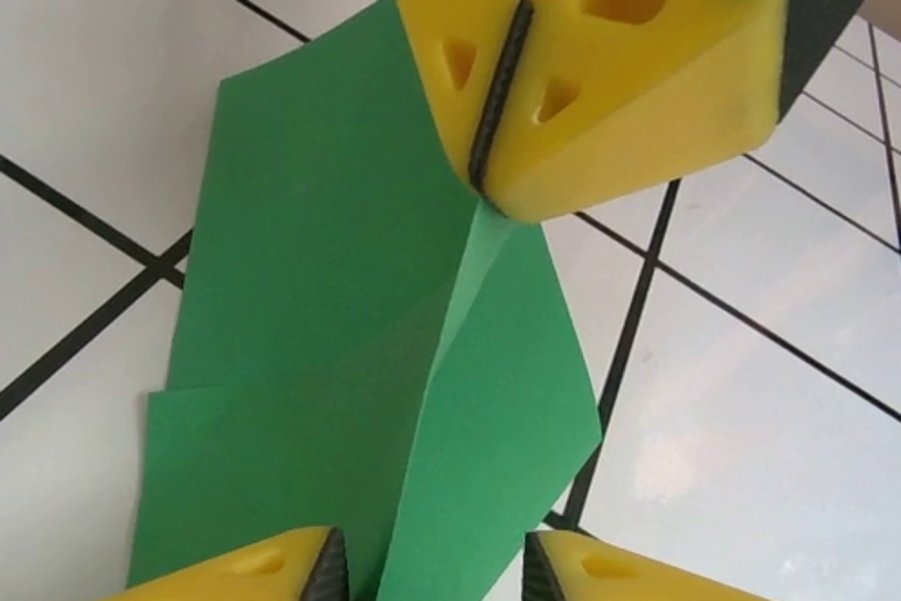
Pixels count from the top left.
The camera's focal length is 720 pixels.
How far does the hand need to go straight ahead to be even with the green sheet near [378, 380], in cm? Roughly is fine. 4 cm
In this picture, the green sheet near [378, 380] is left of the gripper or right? left
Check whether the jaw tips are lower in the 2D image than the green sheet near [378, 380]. yes
